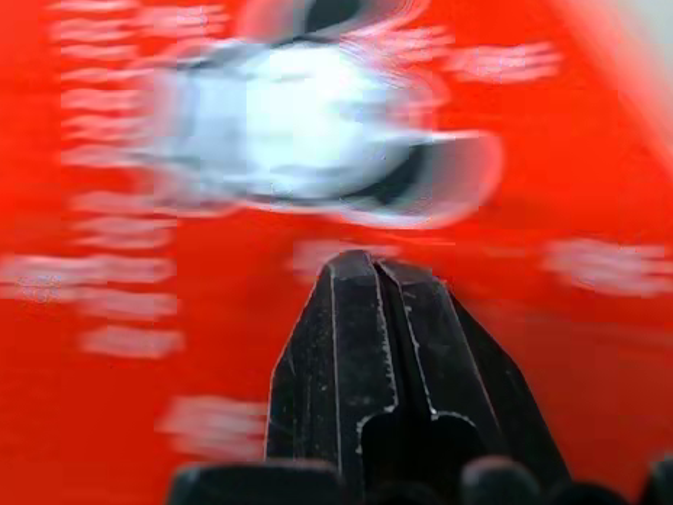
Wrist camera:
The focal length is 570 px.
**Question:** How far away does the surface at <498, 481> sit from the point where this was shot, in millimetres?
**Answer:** It's about 59 mm away.

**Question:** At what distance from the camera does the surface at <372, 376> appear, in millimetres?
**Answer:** 66 mm or so.

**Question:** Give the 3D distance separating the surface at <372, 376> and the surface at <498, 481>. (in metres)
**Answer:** Roughly 0.017 m in a straight line.

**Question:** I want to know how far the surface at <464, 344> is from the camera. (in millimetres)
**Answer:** I'd estimate 72 mm.

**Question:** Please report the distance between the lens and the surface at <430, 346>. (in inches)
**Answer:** Approximately 2.8 in.

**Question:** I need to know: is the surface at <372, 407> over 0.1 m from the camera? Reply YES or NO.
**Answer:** NO.

